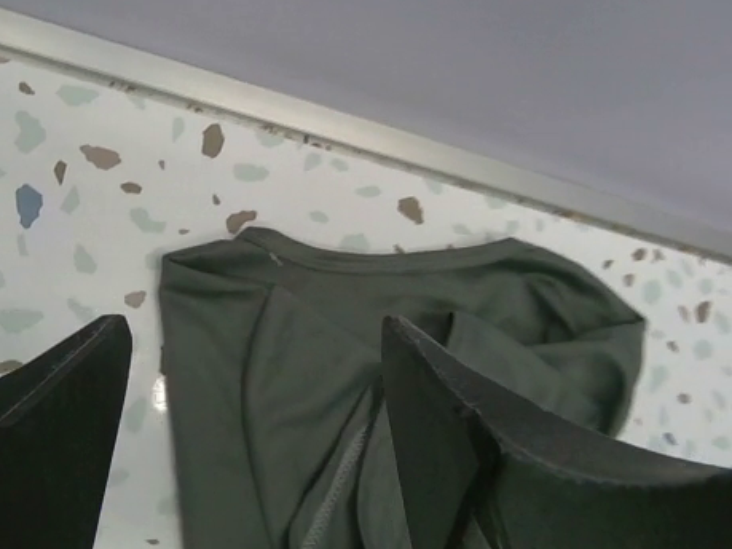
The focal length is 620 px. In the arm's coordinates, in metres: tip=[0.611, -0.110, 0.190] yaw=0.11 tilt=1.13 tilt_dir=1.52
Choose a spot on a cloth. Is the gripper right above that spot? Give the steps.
Cloth: pixel (289, 493)
Spot straight below the gripper: (151, 363)
Gap right in the image ~ 0.073 m
Gap up in the image ~ -0.063 m
Image right, in the arm's axes = (cos(yaw), sin(yaw)) = (cos(0.11), sin(0.11)) = (0.994, 0.110)
Image up, in the arm's axes = (-sin(yaw), cos(yaw)) = (-0.110, 0.994)
Move = gap right * image right + gap up * image up = 0.073 * (0.994, 0.110) + (-0.063) * (-0.110, 0.994) = (0.079, -0.055) m
Target = tip + move = (0.611, -0.110) + (0.079, -0.055) = (0.690, -0.165) m
Length of the move = sqrt(0.079**2 + (-0.055)**2) = 0.096 m
Lined up (within 0.02 m)? 0.096 >= 0.02, so no
